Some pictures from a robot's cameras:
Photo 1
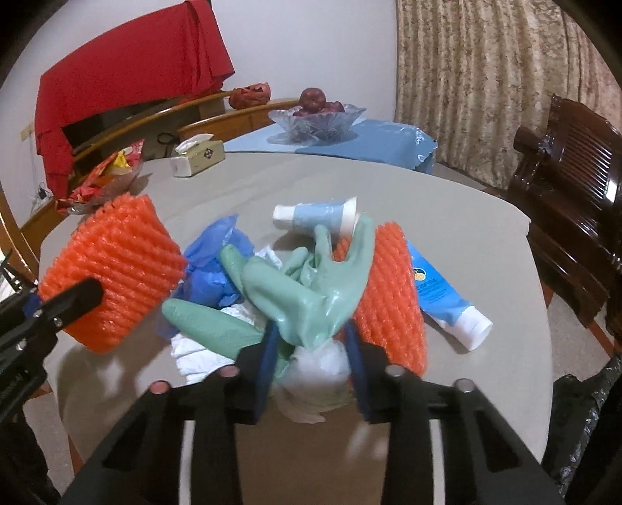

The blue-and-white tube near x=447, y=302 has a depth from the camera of 0.17 m.
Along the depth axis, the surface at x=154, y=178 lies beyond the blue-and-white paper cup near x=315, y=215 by 0.34 m.
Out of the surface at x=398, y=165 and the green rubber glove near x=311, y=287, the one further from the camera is the surface at x=398, y=165.
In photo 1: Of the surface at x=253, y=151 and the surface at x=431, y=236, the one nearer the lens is the surface at x=431, y=236.
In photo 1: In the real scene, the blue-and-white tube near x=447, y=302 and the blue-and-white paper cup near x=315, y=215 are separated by 0.14 m, point to point.
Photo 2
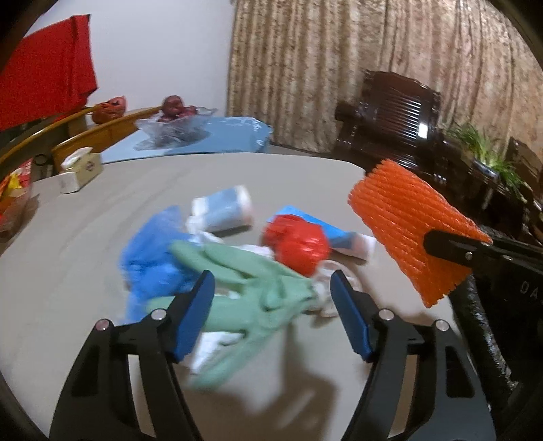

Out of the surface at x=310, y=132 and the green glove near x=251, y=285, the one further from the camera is the surface at x=310, y=132.
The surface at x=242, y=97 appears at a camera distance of 2.10 m.
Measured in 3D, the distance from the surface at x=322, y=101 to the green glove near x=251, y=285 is 2.12 m.
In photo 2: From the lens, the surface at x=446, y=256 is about 0.10 m away.
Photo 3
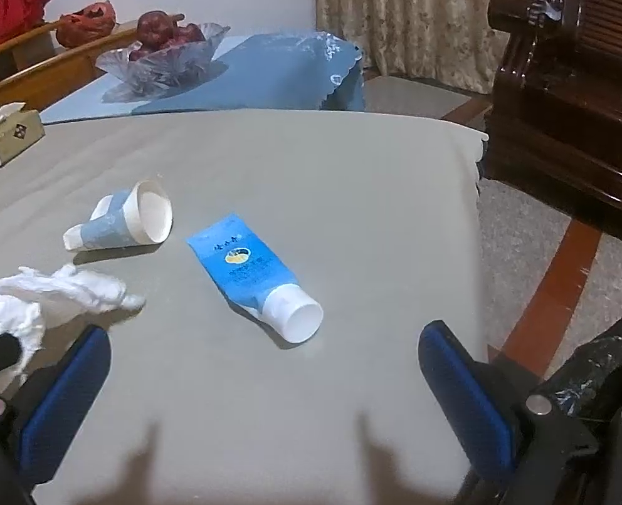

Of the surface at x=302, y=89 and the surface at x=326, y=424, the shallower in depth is the surface at x=326, y=424.
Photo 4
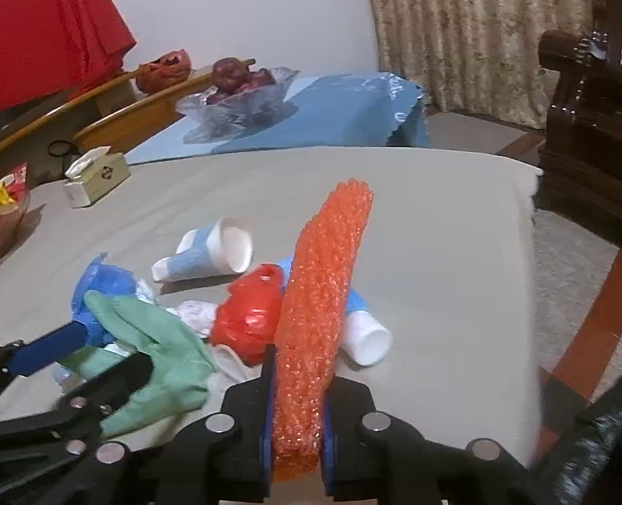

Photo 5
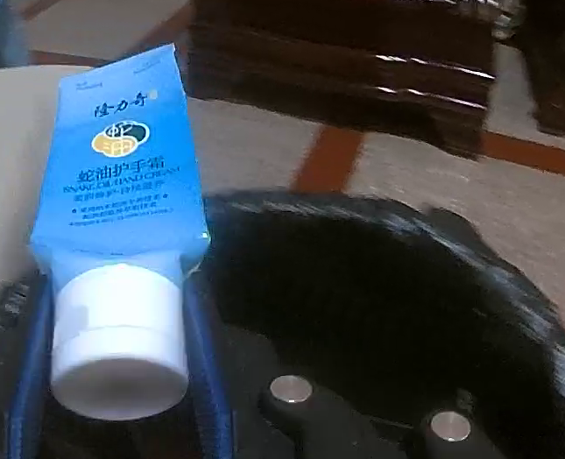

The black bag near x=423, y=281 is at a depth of 0.30 m.
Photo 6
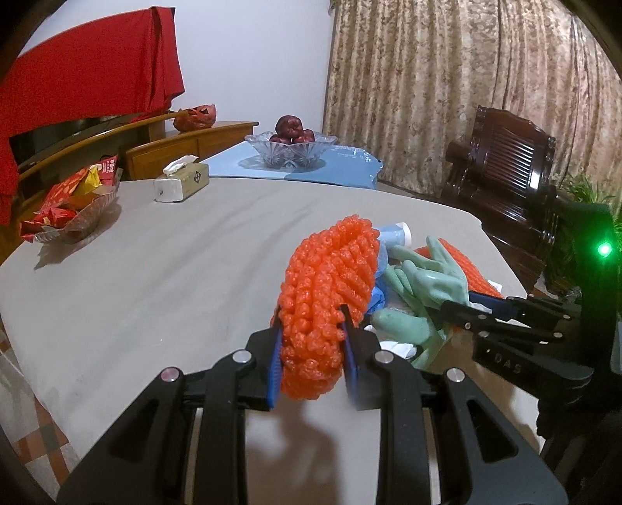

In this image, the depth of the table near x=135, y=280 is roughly 0.25 m.
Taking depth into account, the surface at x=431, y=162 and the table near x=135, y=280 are 2.24 m apart.
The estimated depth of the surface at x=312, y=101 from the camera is 2.05 m.
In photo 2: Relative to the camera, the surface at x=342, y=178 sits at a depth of 0.40 m.
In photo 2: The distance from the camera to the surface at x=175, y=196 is 0.31 m.
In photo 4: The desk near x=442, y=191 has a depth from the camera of 0.36 m.
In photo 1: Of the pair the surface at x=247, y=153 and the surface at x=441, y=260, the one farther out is the surface at x=247, y=153.
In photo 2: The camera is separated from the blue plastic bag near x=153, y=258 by 0.14 m.
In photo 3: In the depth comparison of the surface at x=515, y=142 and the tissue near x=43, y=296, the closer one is the tissue near x=43, y=296.
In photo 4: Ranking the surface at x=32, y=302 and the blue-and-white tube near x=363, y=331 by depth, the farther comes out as the surface at x=32, y=302.
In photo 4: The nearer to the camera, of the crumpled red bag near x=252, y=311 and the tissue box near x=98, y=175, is the crumpled red bag.
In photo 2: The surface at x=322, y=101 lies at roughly 1.79 m from the camera.
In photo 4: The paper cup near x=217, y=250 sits 0.28 m from the camera.
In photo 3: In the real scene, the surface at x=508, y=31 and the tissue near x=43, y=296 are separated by 1.26 m, point to point.
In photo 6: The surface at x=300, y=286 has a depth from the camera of 0.10 m.
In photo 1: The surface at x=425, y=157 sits 0.74 m from the camera.
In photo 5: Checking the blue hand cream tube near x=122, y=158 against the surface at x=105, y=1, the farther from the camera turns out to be the surface at x=105, y=1.
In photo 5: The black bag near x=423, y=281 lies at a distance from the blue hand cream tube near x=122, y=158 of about 0.21 m.
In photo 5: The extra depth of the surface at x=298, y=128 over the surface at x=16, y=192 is 0.94 m.
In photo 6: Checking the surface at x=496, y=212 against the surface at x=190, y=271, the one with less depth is the surface at x=190, y=271.
